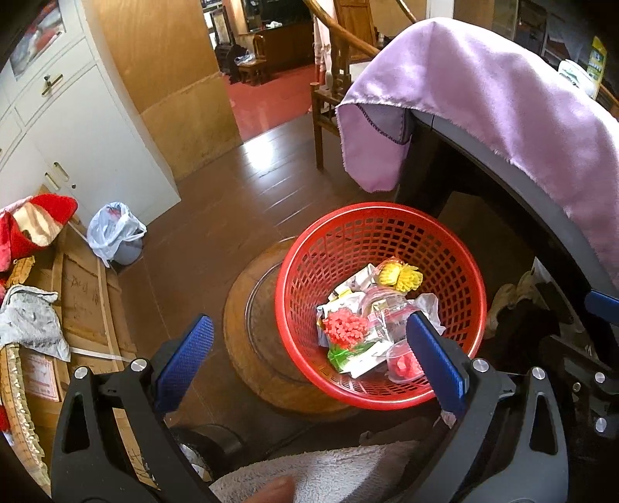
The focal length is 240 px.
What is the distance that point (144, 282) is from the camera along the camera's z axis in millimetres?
864

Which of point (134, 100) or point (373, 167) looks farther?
point (134, 100)

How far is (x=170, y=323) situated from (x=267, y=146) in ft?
3.565

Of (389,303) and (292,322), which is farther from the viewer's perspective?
(389,303)

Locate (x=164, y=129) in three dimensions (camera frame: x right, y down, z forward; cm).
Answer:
(-83.6, -67.8, 105.6)

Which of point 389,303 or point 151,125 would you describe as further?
point 151,125

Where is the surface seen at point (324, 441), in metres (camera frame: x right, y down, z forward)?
(0.043, 0.588, 0.547)

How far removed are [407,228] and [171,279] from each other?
0.925 metres

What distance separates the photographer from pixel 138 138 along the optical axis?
2.378 feet

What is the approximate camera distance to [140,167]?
32.12 inches

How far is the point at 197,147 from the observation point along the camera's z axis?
4.182 ft

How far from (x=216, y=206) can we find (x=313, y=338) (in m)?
0.934

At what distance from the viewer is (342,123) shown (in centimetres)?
25.1

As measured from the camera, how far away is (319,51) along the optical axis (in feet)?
4.197

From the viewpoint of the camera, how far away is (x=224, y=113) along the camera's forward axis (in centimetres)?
123.3

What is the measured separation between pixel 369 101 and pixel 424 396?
0.267m

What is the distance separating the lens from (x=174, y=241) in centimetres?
96.7

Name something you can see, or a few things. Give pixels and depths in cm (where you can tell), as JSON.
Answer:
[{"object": "round wooden stool", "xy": [240, 333], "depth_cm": 37.0}, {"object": "round red plastic lattice basket", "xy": [310, 267], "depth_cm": 26.9}, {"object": "small clear cup", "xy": [404, 362]}, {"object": "knobbly coral-red tassel", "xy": [345, 329], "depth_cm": 24.0}, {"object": "smooth lilac cloth", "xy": [484, 101], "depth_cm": 12.1}]
